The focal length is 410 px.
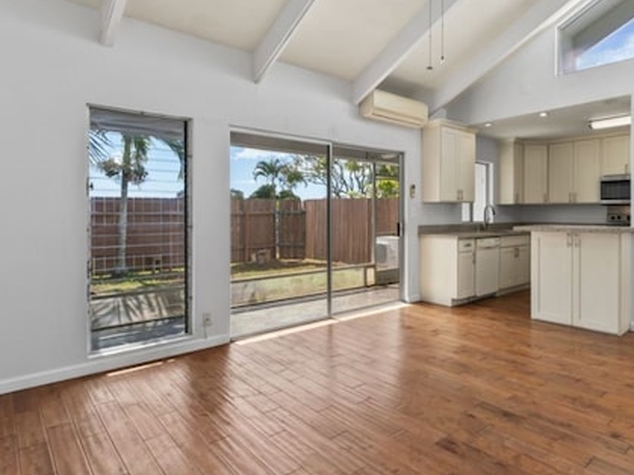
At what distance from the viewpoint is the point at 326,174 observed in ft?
15.4

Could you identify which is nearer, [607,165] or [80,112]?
[80,112]

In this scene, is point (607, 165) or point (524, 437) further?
point (607, 165)

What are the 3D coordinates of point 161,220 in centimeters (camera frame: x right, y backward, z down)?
(-133, -385, -16)

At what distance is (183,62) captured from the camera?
376 centimetres

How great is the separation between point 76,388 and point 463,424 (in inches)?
106

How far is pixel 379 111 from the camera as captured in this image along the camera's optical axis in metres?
4.77

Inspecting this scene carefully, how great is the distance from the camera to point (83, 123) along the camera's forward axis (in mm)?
3371

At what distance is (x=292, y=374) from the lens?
10.6 feet

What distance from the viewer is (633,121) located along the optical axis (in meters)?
3.81

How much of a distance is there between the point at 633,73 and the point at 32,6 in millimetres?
5362

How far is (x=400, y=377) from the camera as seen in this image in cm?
303

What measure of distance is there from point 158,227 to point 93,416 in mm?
1600

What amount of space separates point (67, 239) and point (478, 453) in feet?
10.4

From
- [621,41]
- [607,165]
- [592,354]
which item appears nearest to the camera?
[592,354]

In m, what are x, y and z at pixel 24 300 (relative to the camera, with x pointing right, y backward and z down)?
(-2.01, -3.24, 0.43)

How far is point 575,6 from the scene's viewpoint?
14.0ft

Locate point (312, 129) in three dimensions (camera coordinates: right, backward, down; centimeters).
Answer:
(-2, -450, -120)

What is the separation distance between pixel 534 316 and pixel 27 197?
4.80 meters

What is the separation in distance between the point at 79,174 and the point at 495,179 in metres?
5.88

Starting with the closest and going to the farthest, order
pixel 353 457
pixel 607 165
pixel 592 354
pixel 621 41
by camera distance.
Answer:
pixel 353 457 → pixel 592 354 → pixel 621 41 → pixel 607 165

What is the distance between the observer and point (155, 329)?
12.9ft

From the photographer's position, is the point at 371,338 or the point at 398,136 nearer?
the point at 371,338
